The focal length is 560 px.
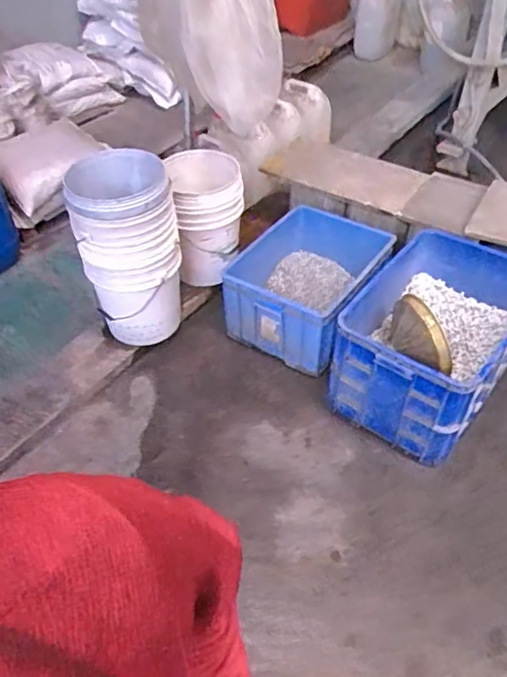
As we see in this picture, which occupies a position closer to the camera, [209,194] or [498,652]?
[498,652]

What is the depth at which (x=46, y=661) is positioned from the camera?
0.156 m

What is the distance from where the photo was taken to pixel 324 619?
53.39 inches

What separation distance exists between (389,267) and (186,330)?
2.550 feet

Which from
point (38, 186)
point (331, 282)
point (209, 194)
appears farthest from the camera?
point (38, 186)

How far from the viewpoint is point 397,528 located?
1.517 metres

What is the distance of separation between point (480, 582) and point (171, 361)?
1160 millimetres

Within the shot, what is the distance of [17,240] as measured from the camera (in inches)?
99.21

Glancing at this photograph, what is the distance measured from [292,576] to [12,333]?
5.219 feet

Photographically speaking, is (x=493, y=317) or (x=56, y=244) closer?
(x=493, y=317)

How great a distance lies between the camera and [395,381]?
1.555 meters

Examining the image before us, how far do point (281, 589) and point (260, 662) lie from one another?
177mm

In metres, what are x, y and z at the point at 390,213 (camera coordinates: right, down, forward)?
(0.521, -0.473, 2.163)

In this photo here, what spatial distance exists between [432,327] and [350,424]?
387 mm

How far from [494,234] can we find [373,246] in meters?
0.429

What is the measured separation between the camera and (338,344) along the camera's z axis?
70.31 inches

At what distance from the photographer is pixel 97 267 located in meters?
1.709

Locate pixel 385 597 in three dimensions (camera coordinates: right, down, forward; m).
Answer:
(0.329, 0.647, 1.391)

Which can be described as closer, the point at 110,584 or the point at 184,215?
the point at 110,584

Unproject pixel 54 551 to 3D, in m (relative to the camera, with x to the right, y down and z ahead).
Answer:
(-0.062, 0.066, 0.170)

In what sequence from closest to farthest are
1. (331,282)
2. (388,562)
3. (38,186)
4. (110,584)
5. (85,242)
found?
(110,584)
(388,562)
(85,242)
(331,282)
(38,186)

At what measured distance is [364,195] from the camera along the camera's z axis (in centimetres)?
220.8

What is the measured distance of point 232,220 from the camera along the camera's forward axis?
6.488 ft
